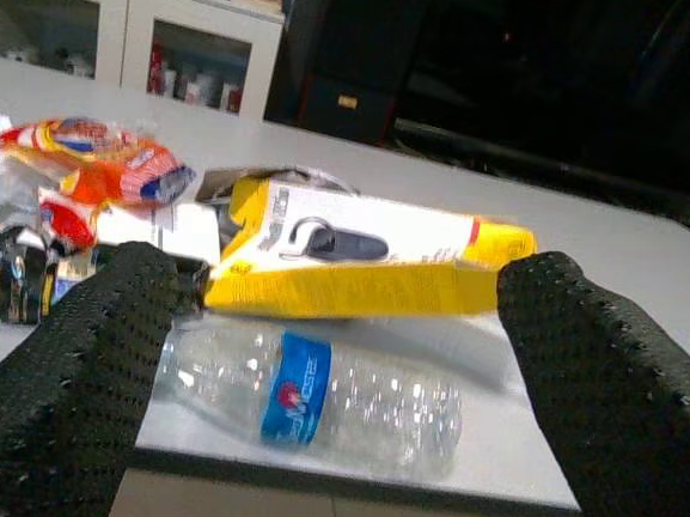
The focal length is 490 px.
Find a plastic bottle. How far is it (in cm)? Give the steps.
Position in the image: (313, 395)
Opposite edges: (298, 444), (324, 343)
Apparent size = √((324 − 298)² + (444 − 343)²) = 104 px
True size ≈ 4.5 cm
Distance = focal length × true size ÷ apparent size = 490 × 4.5 ÷ 104 = 21.2 cm
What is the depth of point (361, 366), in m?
0.236
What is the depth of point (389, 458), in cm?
23.1
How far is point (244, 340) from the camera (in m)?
0.255
